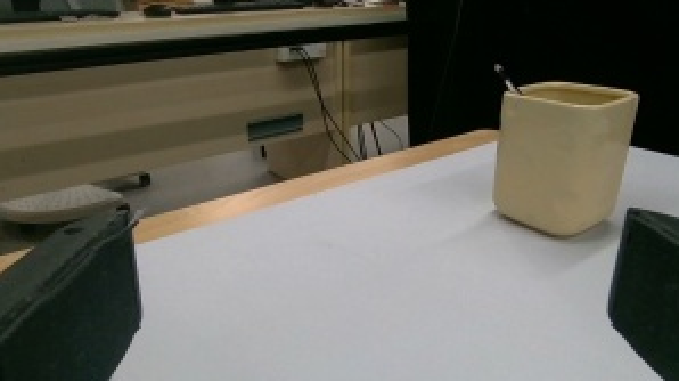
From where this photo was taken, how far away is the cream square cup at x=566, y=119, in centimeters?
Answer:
About 36 centimeters.
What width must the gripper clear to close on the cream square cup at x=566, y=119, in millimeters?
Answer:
About 96 millimeters.
